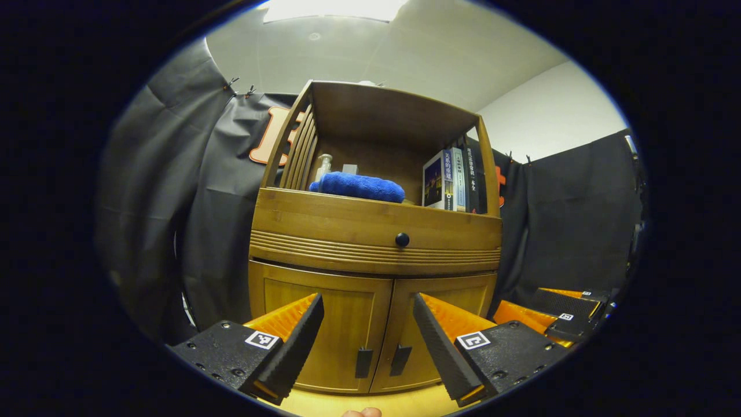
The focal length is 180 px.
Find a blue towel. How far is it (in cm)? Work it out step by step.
Pixel: (356, 186)
Edge pixels: (318, 180), (404, 192)
Span in pixels = sqrt((404 - 318)^2 + (192 - 180)^2) = 87 px
True span ≈ 17.3 cm
Depth = focal length * true span / span in pixels = 180 * 17.3 / 87 = 35.8 cm
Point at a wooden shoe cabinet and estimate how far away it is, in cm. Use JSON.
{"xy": [370, 242], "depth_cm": 30.7}
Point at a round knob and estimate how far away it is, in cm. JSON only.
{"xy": [402, 239], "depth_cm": 30.7}
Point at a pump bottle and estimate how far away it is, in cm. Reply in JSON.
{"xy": [323, 168], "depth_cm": 57.9}
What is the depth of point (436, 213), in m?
0.331
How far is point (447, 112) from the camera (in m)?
0.496
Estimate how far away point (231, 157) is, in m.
0.560
